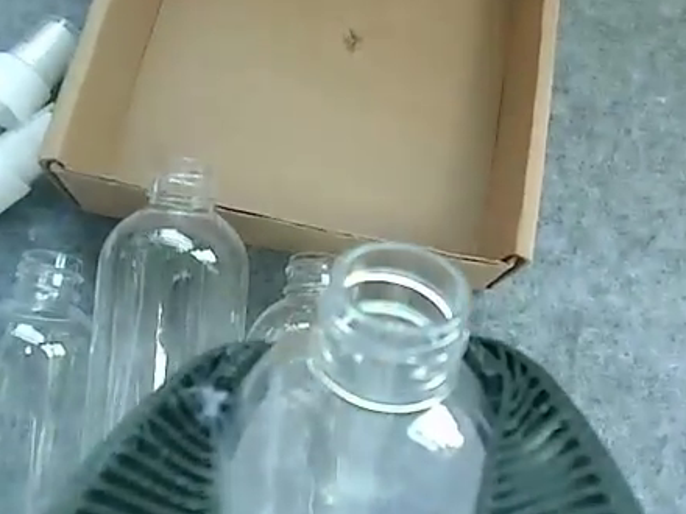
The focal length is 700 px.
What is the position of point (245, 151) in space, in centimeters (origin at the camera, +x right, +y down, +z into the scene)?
(-3.6, -3.9, 26.3)

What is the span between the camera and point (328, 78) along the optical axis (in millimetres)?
274

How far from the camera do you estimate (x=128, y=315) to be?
0.24 meters

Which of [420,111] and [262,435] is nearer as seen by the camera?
[262,435]

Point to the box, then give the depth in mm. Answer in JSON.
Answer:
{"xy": [342, 63], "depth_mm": 277}

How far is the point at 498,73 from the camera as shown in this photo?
28.1 cm

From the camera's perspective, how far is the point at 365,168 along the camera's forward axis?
0.26 meters

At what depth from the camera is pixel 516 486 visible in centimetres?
8.9

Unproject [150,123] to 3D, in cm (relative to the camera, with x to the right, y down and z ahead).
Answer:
(-7.1, -4.9, 26.3)

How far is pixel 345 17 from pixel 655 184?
14.2 centimetres

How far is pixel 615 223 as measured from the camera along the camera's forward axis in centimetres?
26.7

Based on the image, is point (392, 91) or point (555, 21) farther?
point (392, 91)

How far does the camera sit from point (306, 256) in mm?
246

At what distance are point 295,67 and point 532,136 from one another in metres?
0.10

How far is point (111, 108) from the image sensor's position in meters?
0.25

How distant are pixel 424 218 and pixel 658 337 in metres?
0.10

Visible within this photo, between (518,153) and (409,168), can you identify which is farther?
(409,168)

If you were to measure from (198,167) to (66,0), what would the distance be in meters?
0.09
